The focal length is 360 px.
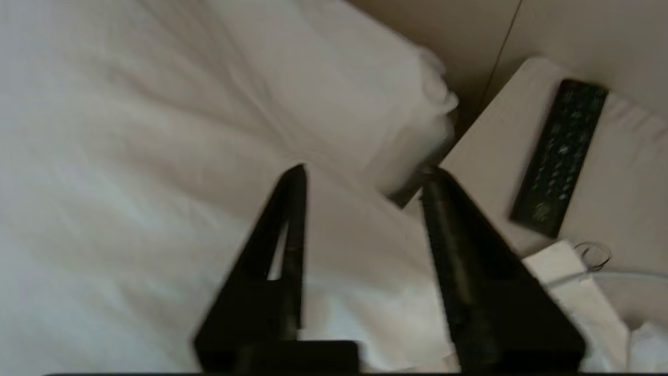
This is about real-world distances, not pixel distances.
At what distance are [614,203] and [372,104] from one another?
0.932 feet

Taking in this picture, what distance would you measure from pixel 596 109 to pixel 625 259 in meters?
0.17

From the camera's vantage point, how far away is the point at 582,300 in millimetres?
354

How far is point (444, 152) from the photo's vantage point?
46.9cm

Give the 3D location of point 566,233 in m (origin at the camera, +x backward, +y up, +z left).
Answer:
(-0.377, -0.049, -0.250)

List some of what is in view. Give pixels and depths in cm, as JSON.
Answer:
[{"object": "black remote", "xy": [561, 154], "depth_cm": 39.5}, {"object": "white pillow", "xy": [341, 81], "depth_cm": 38.2}]

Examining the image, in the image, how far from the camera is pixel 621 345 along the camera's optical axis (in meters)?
0.33

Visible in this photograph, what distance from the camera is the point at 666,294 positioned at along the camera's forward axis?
0.35 metres

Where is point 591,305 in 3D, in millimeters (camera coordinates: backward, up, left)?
(-351, -118, -258)

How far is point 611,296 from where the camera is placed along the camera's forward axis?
35.6 centimetres

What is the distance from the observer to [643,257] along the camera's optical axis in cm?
36.4

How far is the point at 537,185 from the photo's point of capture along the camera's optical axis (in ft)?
1.29

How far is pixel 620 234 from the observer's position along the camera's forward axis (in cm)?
37.1

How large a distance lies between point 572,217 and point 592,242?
31 mm

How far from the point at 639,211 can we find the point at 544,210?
0.324 ft
